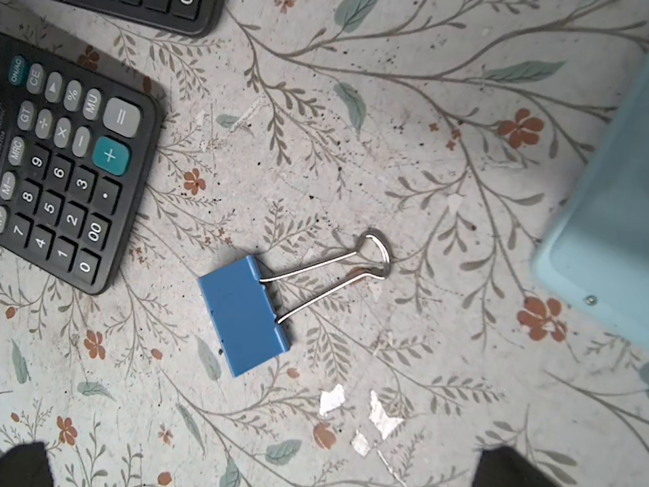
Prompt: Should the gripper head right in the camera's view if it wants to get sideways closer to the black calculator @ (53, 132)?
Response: No

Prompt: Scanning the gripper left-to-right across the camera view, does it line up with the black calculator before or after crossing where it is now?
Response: Before

